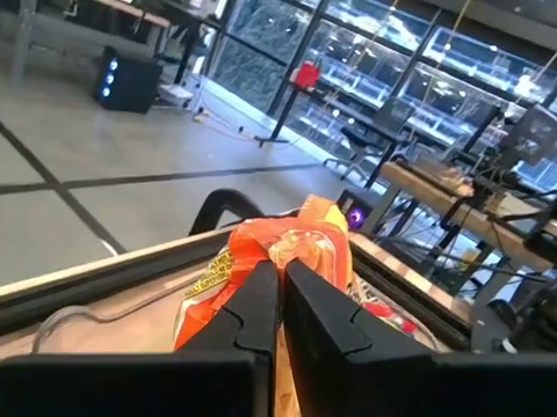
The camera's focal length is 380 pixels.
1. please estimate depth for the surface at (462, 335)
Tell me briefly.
54 cm from the camera.
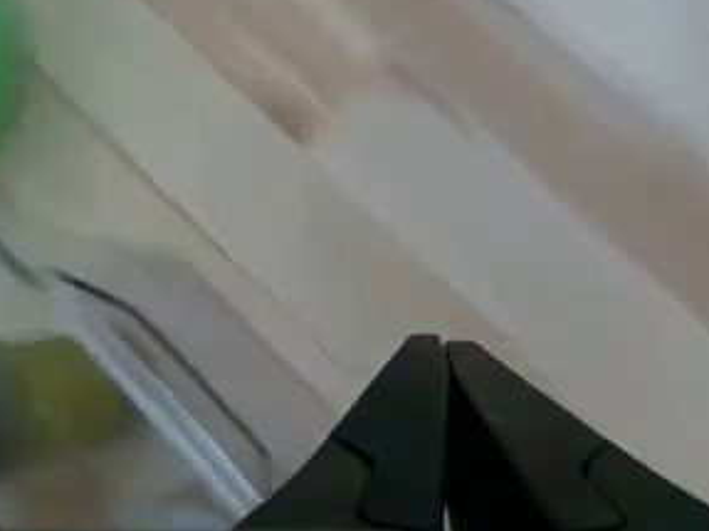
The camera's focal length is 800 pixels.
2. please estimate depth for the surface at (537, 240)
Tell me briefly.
25 cm from the camera.
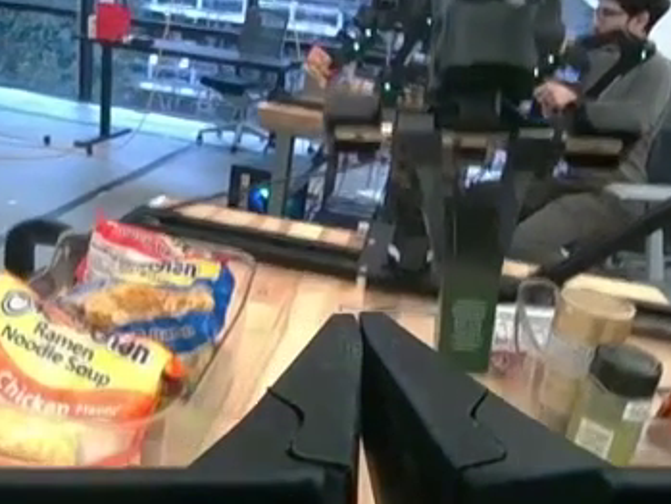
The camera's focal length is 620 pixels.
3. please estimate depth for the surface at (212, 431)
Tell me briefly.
47 cm from the camera.
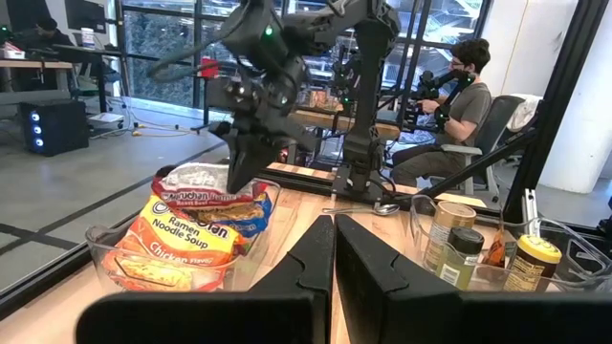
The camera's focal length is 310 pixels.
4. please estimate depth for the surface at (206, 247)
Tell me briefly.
35 cm from the camera.
